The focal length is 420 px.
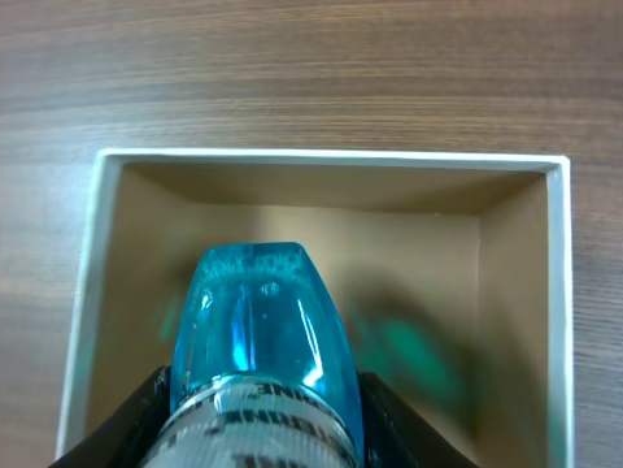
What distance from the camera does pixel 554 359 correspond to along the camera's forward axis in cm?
15.4

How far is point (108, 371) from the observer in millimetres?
184

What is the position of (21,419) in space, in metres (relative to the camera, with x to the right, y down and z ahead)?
(-0.198, 0.126, 0.269)

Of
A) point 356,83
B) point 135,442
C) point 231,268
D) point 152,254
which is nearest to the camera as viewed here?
point 135,442

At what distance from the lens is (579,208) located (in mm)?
252

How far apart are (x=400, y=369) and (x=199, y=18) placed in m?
0.273

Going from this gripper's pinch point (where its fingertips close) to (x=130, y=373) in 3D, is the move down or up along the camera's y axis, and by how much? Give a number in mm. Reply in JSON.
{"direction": "down", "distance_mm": 36}

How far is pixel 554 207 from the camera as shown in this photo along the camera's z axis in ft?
0.522

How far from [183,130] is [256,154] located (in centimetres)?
13.9

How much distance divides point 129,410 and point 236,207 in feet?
0.687

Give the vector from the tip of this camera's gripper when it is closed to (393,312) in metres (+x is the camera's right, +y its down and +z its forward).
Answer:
(0.056, 0.012, 0.159)

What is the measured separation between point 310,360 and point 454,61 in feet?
0.823

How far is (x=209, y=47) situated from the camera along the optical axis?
293 mm

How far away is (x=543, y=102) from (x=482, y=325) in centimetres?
13.9

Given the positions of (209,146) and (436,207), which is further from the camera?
(209,146)

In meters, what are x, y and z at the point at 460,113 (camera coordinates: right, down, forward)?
(0.091, -0.074, 0.268)

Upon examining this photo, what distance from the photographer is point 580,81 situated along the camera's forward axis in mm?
263

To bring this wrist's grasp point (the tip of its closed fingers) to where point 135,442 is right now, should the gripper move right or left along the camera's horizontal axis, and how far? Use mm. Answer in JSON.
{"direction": "left", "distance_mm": 18}

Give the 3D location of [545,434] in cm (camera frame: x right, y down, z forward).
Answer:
(8.2, 7.1, 15.5)

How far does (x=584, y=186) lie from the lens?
0.254 m

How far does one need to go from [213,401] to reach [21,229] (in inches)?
11.73

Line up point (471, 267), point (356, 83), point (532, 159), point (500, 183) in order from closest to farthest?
point (532, 159) < point (500, 183) < point (471, 267) < point (356, 83)

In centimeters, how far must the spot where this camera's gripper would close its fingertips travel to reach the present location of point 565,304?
11.2

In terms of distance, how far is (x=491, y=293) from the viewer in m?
0.232

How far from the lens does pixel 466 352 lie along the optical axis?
246 mm

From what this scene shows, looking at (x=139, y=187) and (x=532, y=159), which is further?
(x=139, y=187)

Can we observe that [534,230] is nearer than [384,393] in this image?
No
